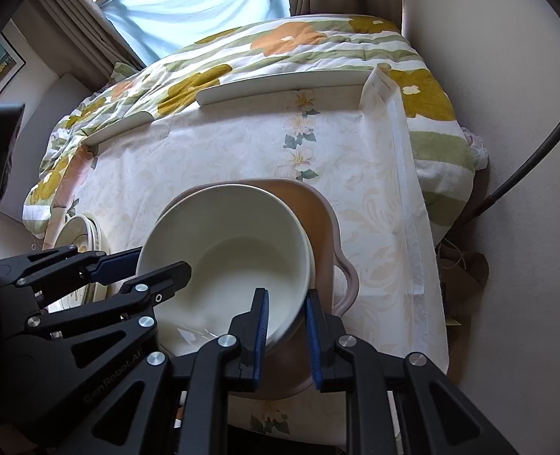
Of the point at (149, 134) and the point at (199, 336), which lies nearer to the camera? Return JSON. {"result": "point at (199, 336)"}
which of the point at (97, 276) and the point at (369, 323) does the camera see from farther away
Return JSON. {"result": "point at (369, 323)"}
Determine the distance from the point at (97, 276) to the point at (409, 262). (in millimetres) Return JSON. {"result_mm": 217}
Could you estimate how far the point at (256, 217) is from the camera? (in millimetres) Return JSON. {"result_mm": 146}
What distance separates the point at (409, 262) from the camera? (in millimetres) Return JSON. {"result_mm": 160}
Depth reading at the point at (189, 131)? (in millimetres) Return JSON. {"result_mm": 310}
